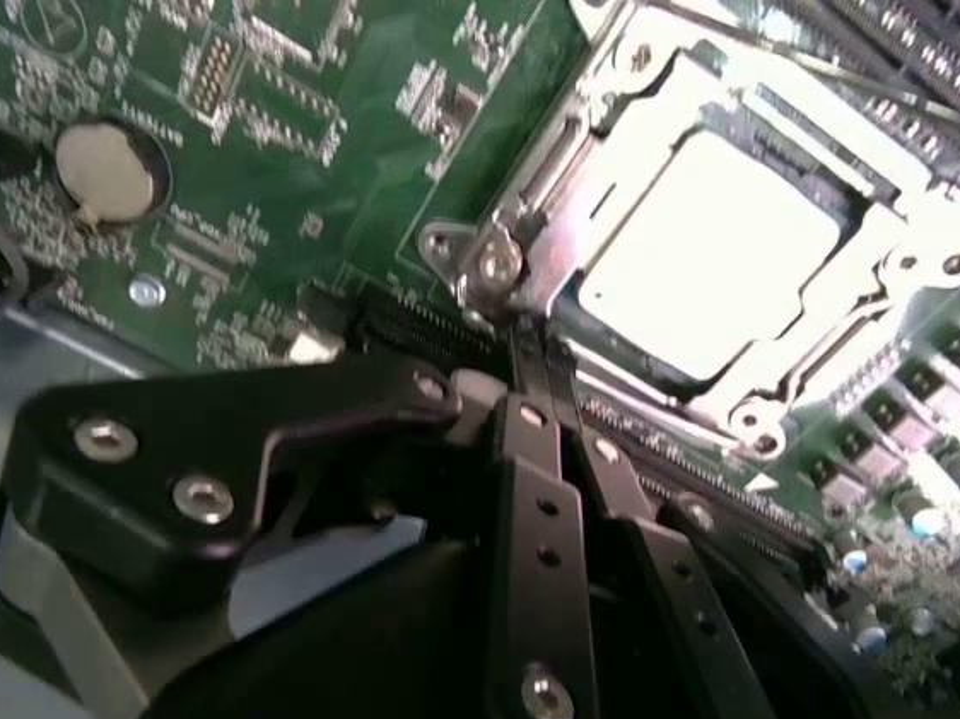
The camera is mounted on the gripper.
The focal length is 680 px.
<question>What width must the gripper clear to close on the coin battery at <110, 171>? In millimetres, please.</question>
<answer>Maybe 22 millimetres.</answer>
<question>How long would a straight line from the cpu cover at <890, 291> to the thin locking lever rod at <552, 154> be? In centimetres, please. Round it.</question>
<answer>Around 8 centimetres.</answer>
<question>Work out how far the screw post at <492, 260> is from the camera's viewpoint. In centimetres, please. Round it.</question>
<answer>14 centimetres or so.</answer>
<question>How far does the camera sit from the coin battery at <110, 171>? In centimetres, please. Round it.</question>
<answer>I'd estimate 14 centimetres.</answer>
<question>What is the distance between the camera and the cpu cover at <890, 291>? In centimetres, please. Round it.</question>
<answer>Its depth is about 14 centimetres.</answer>
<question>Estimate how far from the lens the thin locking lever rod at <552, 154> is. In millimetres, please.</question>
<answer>It's 130 millimetres away.</answer>
